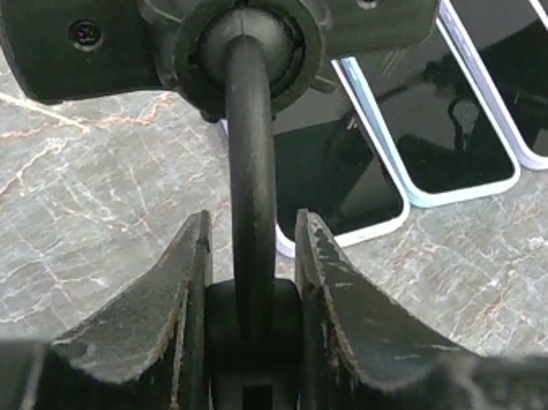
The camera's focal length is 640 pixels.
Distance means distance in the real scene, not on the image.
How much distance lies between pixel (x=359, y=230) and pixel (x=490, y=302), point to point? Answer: The Euclidean distance from pixel (x=359, y=230) to pixel (x=490, y=302) measures 7.8 centimeters.
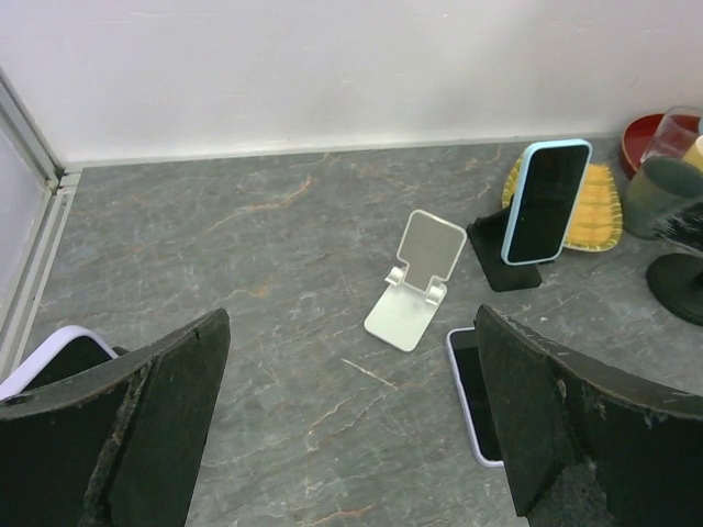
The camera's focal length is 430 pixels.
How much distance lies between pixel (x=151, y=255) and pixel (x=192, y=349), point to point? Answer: The Euclidean distance from pixel (x=151, y=255) to pixel (x=192, y=349) measures 49.6 centimeters.
